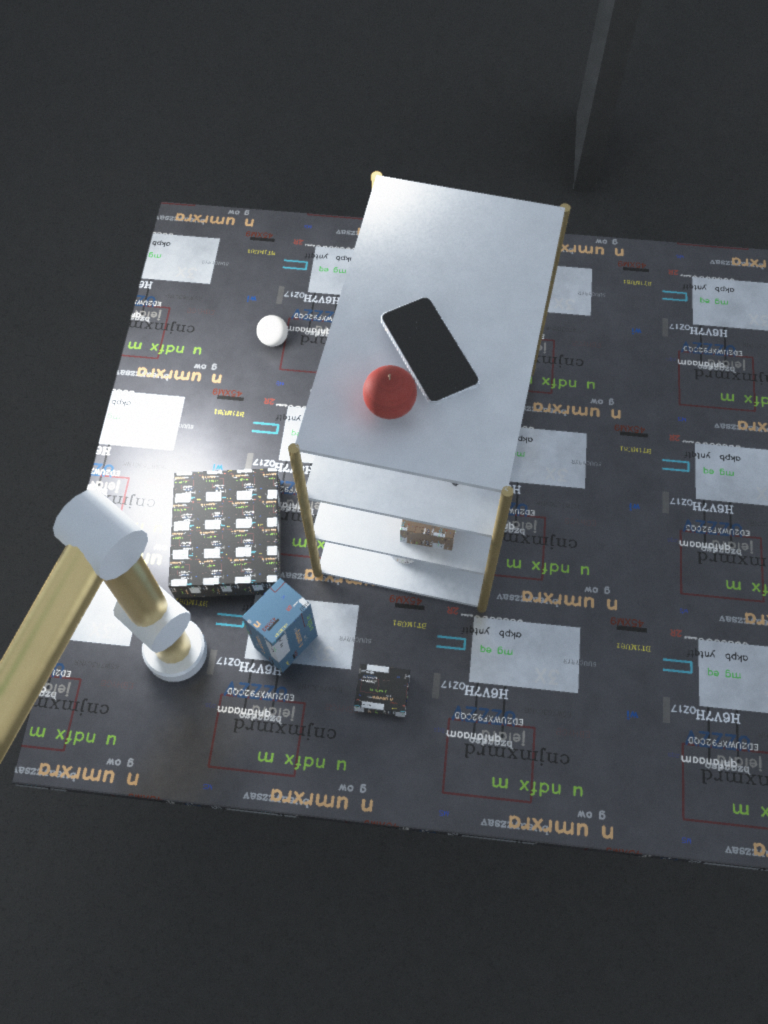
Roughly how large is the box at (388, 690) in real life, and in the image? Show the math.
True size ≈ 7.9 cm
Opposite edges: (357, 687), (407, 693)
Size in the image = sqrt((407 - 357)^2 + (693 - 687)^2) = 50 px
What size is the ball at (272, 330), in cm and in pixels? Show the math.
True size ≈ 5.4 cm
Opposite edges: (272, 315), (272, 345)
Size in the image = 345 - 315 = 30 px
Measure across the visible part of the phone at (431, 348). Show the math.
True size ≈ 7.6 cm
Opposite edges: (406, 364), (453, 336)
Size in the image = sqrt((453 - 406)^2 + (364 - 336)^2) = 55 px
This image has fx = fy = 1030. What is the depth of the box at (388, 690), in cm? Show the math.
Depth = focal length * true size / size in the image = 1030 * 7.9 / 50 = 162.7 cm
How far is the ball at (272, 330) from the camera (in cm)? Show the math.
Depth = focal length * true size / size in the image = 1030 * 5.4 / 30 = 185.4 cm
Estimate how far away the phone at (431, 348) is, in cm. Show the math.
Depth = focal length * true size / size in the image = 1030 * 7.6 / 55 = 142.3 cm
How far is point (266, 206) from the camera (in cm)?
306.1
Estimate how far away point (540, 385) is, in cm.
189.3
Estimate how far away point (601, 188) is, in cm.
307.4
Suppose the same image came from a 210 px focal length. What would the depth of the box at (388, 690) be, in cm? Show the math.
Depth = focal length * true size / size in the image = 210 * 7.9 / 50 = 33.2 cm
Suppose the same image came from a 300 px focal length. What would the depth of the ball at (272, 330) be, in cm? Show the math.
Depth = focal length * true size / size in the image = 300 * 5.4 / 30 = 54.0 cm
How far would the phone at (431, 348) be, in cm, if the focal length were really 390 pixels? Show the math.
Depth = focal length * true size / size in the image = 390 * 7.6 / 55 = 53.9 cm
